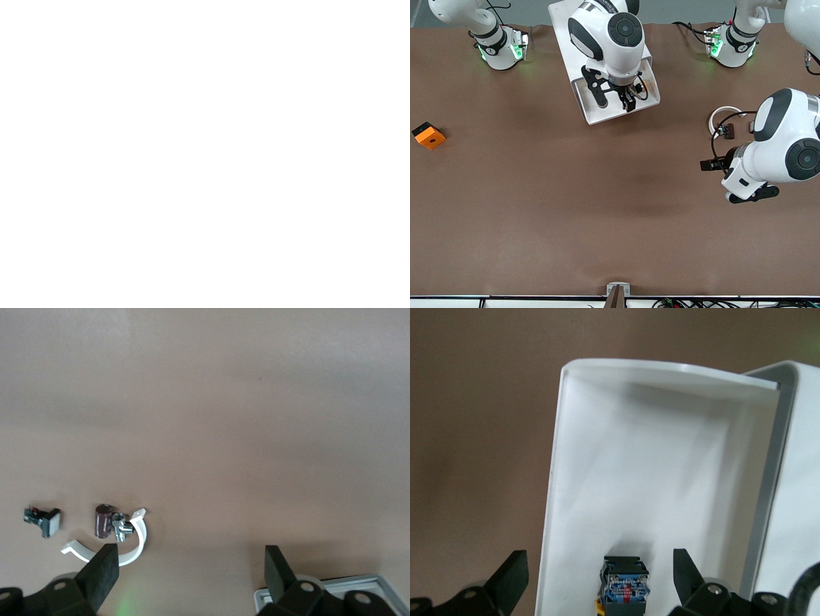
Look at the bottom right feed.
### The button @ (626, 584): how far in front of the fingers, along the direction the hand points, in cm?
around 2.5 centimetres

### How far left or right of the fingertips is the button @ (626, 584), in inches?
right: 0.8 inches

